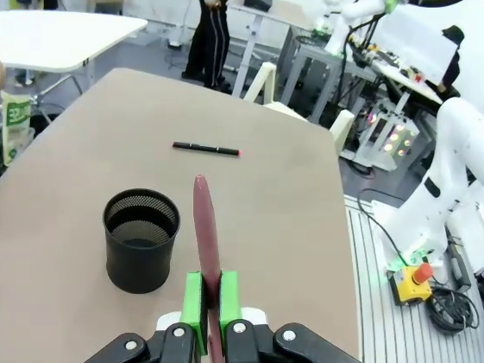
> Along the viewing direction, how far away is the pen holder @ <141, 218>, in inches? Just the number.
14.7
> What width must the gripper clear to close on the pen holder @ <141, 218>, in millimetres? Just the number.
70
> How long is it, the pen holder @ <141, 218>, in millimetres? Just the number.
123
